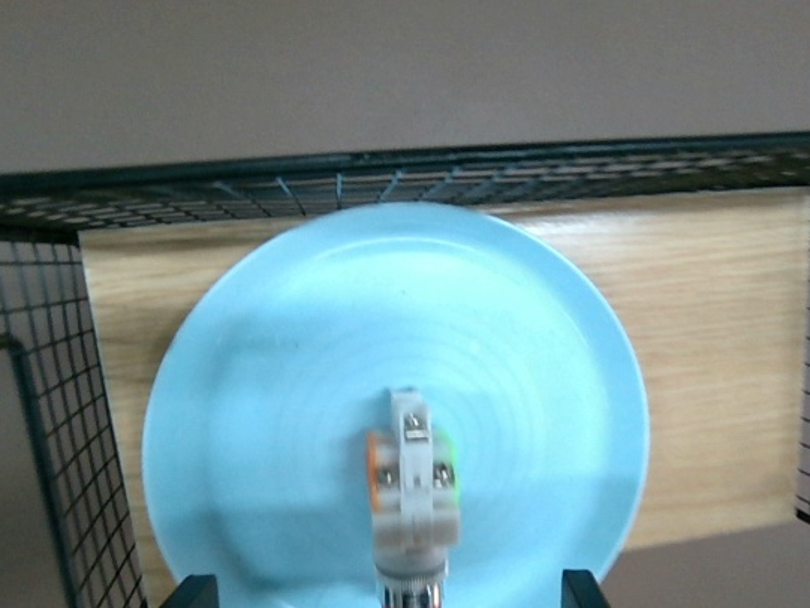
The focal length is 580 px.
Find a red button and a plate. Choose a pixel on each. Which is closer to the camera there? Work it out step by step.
Red button: at (413, 511), depth ≈ 19.6 cm
Plate: at (277, 435), depth ≈ 21.9 cm
Comparison: 19.6 < 21.9
Closer to the camera: red button
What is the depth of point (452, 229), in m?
0.207
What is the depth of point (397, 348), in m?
0.222
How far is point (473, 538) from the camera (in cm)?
24.2
